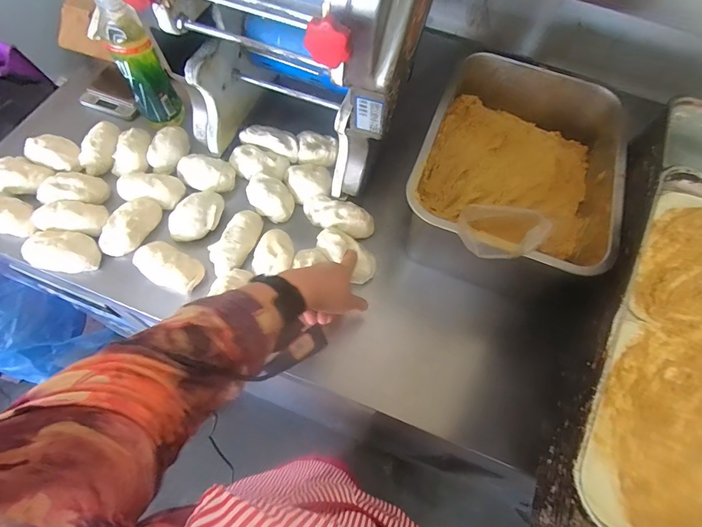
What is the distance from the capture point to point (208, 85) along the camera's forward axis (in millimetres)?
564

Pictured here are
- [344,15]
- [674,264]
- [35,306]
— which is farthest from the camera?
[35,306]

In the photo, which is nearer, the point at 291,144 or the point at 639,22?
the point at 291,144

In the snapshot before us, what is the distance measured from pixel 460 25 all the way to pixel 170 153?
2.201 feet

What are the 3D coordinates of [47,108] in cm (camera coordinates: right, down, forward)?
(-56.1, -28.6, 73.3)

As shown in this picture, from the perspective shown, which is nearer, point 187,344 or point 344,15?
point 187,344

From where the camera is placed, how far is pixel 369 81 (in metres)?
0.423

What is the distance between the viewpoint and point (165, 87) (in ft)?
2.226

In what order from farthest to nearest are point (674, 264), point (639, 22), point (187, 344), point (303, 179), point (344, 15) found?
1. point (639, 22)
2. point (303, 179)
3. point (674, 264)
4. point (344, 15)
5. point (187, 344)

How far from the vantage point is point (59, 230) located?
0.580m

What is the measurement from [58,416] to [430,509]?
1.193 meters

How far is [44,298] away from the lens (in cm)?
99.4

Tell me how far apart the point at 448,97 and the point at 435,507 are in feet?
3.664

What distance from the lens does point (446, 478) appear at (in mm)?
1156

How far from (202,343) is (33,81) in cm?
91.3

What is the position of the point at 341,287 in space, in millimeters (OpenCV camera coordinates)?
(-11, 28, 460)

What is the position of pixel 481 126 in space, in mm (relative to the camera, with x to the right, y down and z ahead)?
(208, -218, 633)

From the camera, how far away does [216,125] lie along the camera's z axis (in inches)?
24.63

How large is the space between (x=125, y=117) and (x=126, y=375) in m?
0.618

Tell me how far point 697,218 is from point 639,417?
250 millimetres

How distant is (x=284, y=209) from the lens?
621mm

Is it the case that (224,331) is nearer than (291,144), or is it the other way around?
(224,331)

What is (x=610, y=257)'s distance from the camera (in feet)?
1.531
